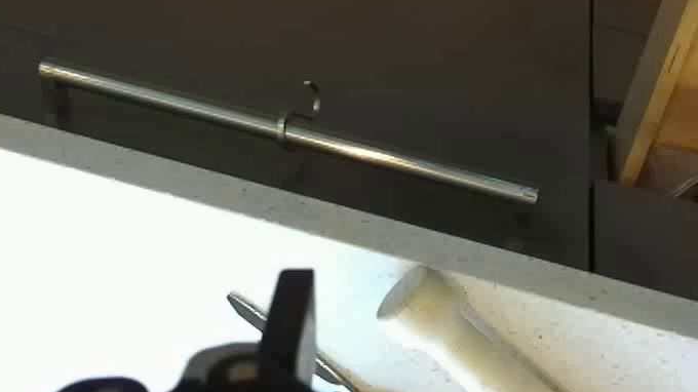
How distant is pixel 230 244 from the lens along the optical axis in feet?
1.398

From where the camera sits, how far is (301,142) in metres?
0.466

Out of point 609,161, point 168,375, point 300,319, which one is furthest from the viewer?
point 609,161

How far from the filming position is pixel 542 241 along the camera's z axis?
453 mm

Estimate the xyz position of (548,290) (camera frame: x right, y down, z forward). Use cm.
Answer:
(10.7, 5.1, 39.7)

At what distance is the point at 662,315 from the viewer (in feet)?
1.293

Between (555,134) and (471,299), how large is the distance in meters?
0.241

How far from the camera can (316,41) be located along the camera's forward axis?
0.688 m

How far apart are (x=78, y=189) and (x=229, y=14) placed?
0.328 metres

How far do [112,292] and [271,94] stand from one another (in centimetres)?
19.4

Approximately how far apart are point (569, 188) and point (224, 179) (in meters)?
0.242

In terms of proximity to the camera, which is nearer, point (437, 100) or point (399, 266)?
point (399, 266)

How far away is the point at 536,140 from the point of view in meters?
0.581

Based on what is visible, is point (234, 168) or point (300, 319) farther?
point (234, 168)

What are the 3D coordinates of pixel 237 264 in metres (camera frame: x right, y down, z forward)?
(-0.063, 0.039, 0.432)

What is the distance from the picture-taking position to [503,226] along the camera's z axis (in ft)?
1.481

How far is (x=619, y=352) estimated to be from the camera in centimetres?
39.8

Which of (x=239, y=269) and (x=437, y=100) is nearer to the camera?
(x=239, y=269)

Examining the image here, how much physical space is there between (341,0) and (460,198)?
0.408 meters

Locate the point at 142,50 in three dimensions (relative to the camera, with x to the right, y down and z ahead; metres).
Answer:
(-0.164, -0.115, 0.607)

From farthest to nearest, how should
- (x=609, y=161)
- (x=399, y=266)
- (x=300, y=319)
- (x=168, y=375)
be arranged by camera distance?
(x=609, y=161) > (x=168, y=375) > (x=399, y=266) > (x=300, y=319)

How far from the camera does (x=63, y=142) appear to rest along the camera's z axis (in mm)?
444

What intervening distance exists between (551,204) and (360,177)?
0.133 meters
